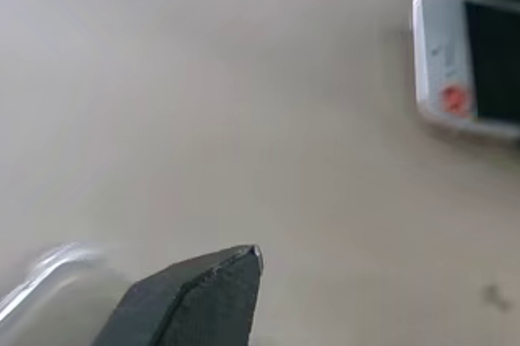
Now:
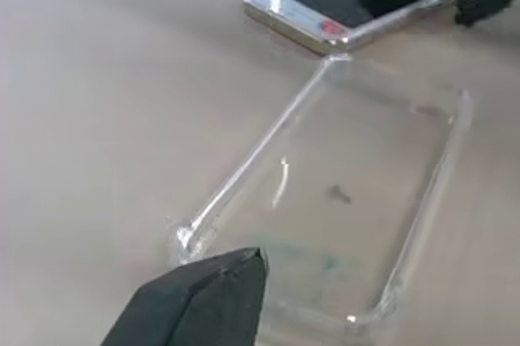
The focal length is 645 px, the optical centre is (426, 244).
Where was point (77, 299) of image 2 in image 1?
out of view
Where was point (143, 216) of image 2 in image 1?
[281, 336]
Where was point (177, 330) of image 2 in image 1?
on the gripper
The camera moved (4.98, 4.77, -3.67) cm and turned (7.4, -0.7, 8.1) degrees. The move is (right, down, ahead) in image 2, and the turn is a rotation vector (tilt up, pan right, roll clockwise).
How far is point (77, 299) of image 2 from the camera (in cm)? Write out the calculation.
Match in image 1: out of view, so can't triangulate
Depth by eye: about 14.3 cm
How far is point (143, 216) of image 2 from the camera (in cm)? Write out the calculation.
Match in image 1: (281, 336)
Lens distortion: small
Corrected for the turn = (281, 336) rotated by (-7.4, 0.7, -8.1) degrees = (306, 442)
Shift in y = 442 - 216 = 226 px
Pixels from centre = 442 - 244 = 198 px
Depth = (focal length * move down - pixels from centre * move ahead) / shift = (645 * 4.77 - 198 * (-3.67)) / 226 = (3076.65 - (-726.66)) / 226 = 3803.31 / 226 = 16.8 cm
